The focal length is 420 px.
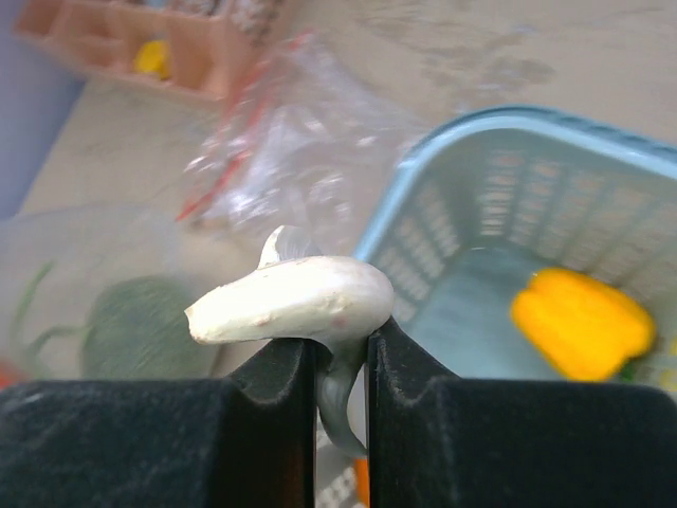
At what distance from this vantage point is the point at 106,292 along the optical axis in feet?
1.159

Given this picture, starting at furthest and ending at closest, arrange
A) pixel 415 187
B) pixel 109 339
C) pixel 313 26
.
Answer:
pixel 313 26, pixel 109 339, pixel 415 187

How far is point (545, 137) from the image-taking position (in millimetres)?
209

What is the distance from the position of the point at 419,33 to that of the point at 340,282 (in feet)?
1.444

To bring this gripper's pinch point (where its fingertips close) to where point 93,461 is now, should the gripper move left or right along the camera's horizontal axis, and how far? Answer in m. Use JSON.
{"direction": "left", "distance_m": 0.018}

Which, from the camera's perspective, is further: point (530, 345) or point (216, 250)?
point (216, 250)

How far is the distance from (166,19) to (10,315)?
1.392ft

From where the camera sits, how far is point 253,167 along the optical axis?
18.41 inches

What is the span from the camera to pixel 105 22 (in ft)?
1.654

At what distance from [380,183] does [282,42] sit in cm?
23.3

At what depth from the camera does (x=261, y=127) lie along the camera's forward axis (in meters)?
0.478

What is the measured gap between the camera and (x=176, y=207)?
0.493 m

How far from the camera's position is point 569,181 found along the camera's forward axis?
0.231 metres

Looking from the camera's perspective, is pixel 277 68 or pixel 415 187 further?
pixel 277 68

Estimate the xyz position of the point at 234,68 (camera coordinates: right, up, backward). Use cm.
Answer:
(-12.3, 21.1, -45.5)

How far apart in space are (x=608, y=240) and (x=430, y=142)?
5.42 inches

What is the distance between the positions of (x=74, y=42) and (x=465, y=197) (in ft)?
1.773

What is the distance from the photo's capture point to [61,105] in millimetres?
613

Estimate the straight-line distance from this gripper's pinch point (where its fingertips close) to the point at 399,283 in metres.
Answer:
0.146

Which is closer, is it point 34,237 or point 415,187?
point 415,187

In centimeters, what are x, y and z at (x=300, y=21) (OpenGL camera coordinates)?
(-5.5, 29.1, -50.3)

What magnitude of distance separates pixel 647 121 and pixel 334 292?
39.5 centimetres

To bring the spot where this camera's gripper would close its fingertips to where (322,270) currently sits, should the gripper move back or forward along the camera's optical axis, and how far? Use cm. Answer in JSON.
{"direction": "back", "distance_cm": 5.3}

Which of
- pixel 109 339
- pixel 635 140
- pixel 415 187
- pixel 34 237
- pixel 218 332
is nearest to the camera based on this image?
pixel 218 332

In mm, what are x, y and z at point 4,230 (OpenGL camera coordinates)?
(-482, 42, -579)

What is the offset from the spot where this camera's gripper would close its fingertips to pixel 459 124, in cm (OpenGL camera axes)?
(6.4, 9.0, -7.9)

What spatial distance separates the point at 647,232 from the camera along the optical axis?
23.2 centimetres
